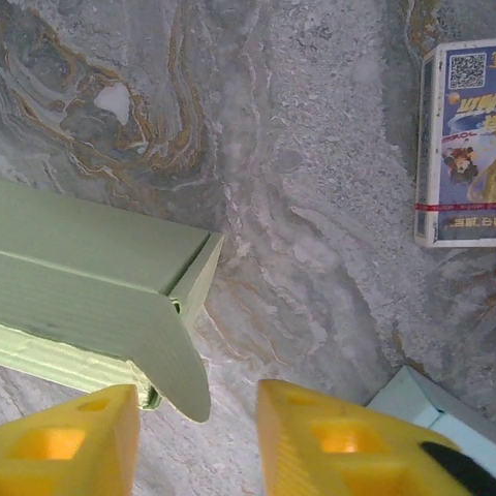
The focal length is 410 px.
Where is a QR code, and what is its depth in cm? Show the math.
Location: (466, 67)
Edges: (450, 71), (485, 71)
Size in the image = 485 − 450 = 35 px
Actual size ≈ 1.4 cm
Depth = focal length × actual size / size in the image = 410 × 1.4 / 35 = 16.4 cm
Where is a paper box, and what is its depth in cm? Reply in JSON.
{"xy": [64, 289], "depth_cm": 11.6}
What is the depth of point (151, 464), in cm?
25.0
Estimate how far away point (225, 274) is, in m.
0.221
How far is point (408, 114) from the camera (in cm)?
19.3
